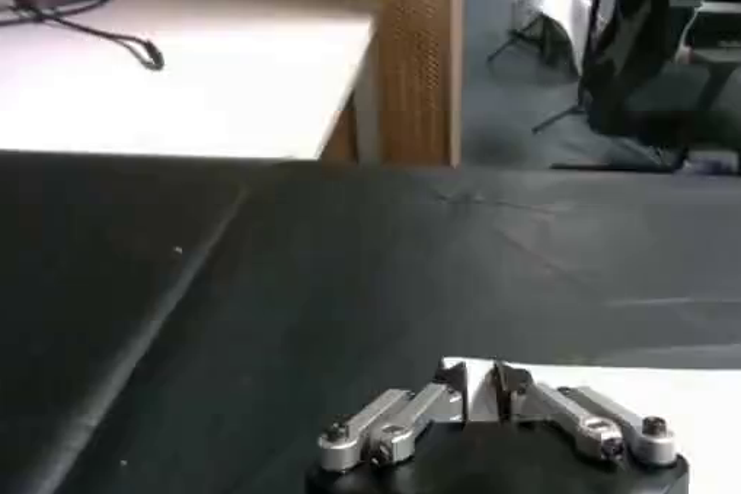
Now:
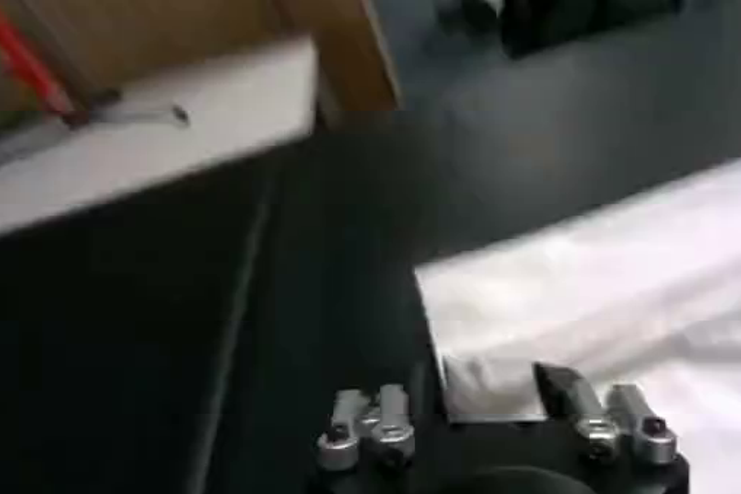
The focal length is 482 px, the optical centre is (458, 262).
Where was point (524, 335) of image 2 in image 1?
out of view
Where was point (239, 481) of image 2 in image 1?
out of view
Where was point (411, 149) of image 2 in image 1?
[474, 295]
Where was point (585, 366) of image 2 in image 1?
out of view
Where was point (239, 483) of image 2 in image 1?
out of view
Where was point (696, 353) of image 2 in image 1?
out of view
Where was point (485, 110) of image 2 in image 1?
[616, 262]
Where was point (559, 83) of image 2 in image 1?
out of view
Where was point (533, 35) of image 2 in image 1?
[618, 102]
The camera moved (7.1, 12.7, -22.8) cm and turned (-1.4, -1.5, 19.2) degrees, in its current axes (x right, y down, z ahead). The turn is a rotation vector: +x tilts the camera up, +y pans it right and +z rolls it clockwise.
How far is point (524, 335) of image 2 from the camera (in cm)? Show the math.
Match in image 1: out of view, so can't triangulate
Estimated depth ≈ 28.2 cm
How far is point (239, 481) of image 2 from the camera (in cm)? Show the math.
Match in image 1: out of view, so can't triangulate
Estimated depth ≈ 27.2 cm
